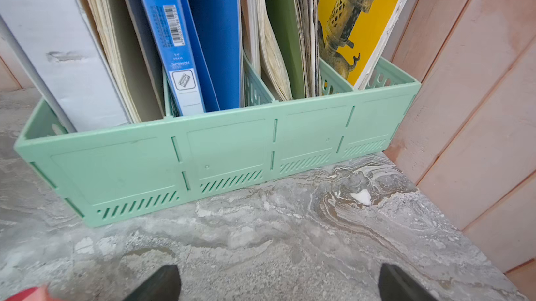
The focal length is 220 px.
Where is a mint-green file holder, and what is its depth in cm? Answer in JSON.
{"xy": [122, 172], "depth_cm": 16.1}
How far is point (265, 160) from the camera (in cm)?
21.0
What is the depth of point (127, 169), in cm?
16.0
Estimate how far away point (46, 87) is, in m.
0.156
